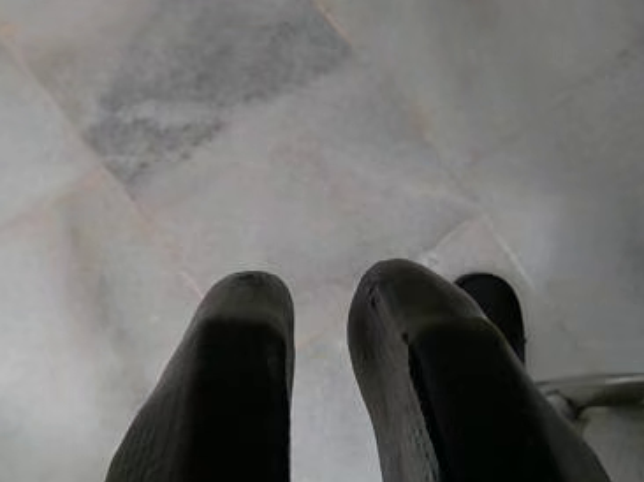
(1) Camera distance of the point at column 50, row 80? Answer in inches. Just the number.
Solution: 28.0
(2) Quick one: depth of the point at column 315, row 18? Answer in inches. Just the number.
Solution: 26.9
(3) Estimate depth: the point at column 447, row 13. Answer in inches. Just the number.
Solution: 26.5
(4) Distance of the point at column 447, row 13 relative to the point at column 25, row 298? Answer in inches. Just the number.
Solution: 19.6
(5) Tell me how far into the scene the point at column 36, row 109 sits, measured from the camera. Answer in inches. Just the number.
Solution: 28.1
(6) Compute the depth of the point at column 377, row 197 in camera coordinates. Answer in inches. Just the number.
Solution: 26.9
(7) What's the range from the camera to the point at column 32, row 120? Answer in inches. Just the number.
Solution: 28.2
